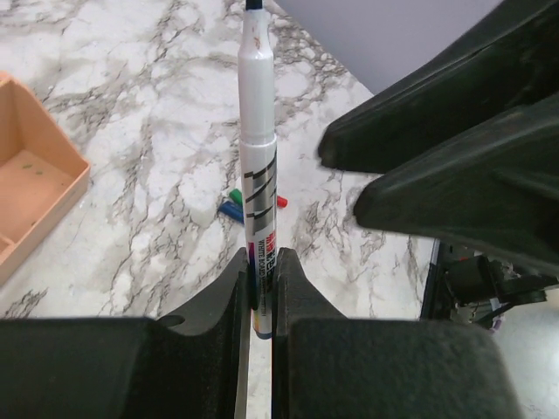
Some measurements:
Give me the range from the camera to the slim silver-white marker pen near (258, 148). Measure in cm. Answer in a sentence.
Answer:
The depth at the slim silver-white marker pen near (258, 148) is 9.0 cm.
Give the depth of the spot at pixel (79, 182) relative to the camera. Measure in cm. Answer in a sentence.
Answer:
The z-distance from the camera to the spot at pixel (79, 182) is 27.5 cm.
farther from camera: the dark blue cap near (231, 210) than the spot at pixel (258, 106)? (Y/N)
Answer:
Y
